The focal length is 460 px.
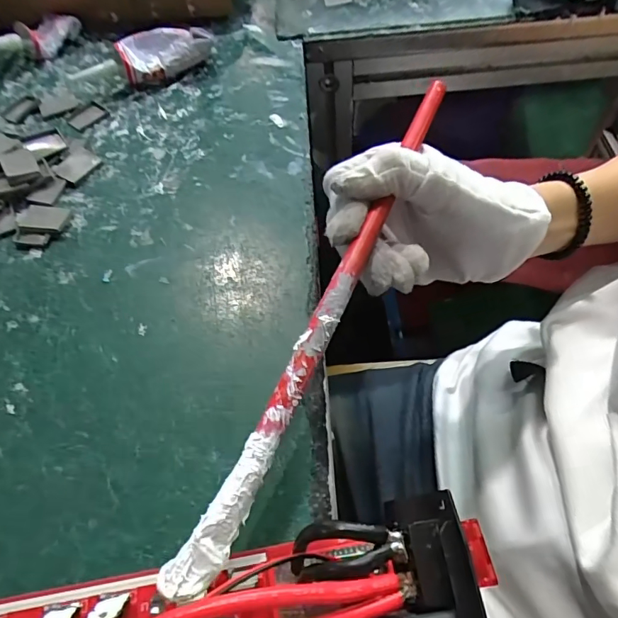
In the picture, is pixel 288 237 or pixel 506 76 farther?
pixel 506 76

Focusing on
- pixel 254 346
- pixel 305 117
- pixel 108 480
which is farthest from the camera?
pixel 305 117

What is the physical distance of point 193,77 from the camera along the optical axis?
32.4 cm

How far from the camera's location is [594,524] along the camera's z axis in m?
0.22

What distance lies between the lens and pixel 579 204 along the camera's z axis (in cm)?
26.7

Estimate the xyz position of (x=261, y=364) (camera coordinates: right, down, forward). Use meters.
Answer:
(-0.022, 0.026, 0.219)

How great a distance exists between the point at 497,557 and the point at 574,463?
7.1 cm

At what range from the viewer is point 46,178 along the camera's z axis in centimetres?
27.0

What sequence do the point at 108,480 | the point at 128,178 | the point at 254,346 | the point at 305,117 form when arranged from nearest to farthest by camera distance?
1. the point at 108,480
2. the point at 254,346
3. the point at 128,178
4. the point at 305,117

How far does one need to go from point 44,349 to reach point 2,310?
35 millimetres

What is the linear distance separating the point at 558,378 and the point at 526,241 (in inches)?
3.39

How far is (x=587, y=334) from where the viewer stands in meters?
0.28

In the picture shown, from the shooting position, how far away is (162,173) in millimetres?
280

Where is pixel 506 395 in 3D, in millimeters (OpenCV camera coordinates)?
(134, 59, 314)

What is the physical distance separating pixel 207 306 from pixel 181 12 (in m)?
0.25

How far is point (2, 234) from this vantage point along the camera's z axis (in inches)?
10.05

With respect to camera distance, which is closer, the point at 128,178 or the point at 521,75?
the point at 128,178

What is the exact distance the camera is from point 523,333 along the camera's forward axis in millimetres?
345

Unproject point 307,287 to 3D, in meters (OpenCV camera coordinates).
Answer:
(-0.001, -0.011, 0.240)

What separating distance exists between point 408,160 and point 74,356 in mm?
180

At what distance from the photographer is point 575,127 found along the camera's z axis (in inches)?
46.40

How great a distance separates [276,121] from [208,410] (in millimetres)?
193

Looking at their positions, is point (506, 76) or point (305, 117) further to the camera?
point (506, 76)
